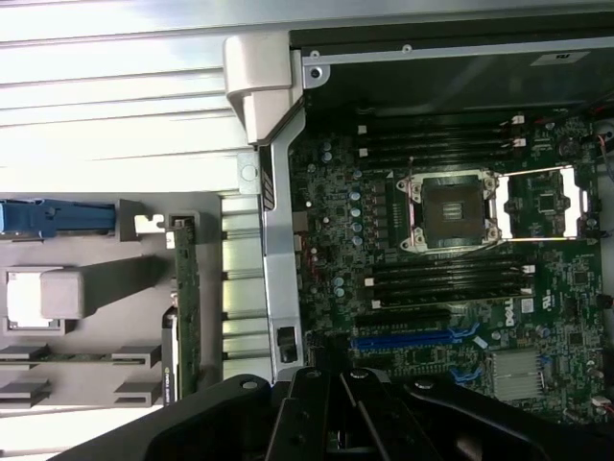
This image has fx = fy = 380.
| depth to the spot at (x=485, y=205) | 35.0 centimetres. |
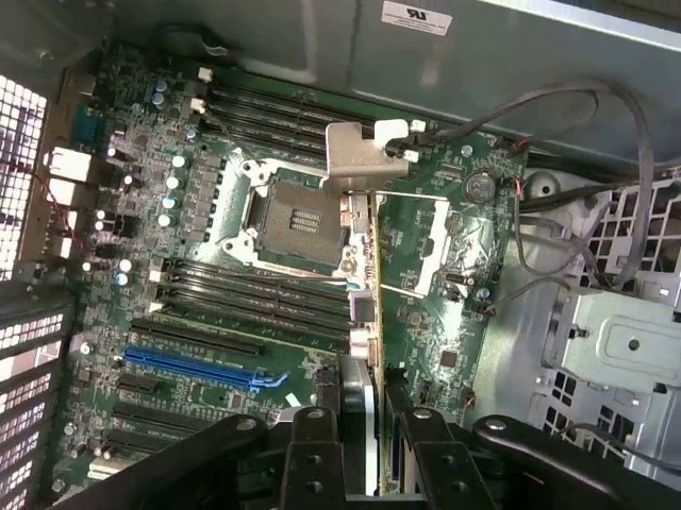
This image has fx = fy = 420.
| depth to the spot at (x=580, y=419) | 27.3 centimetres. |
